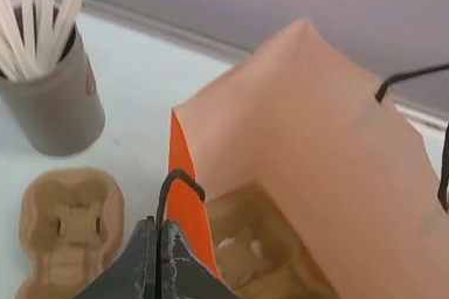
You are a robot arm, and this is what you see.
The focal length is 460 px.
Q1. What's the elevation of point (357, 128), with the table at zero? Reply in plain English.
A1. It's 9.6 inches up.

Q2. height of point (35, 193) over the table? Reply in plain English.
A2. It's 2.6 inches up.

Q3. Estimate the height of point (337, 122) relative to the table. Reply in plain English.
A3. It's 9.3 inches up.

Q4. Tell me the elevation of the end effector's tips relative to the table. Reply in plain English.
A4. The drop is 14.2 inches.

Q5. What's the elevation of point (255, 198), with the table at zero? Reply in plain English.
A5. Its height is 3.9 inches.

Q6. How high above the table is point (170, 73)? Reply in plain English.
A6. Its height is 0.0 inches.

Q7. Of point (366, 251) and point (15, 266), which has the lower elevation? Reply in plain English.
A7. It's point (15, 266).

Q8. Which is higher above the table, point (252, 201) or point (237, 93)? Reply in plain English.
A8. Point (237, 93) is higher.

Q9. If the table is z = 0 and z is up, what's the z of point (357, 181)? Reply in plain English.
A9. Its height is 8.4 inches.

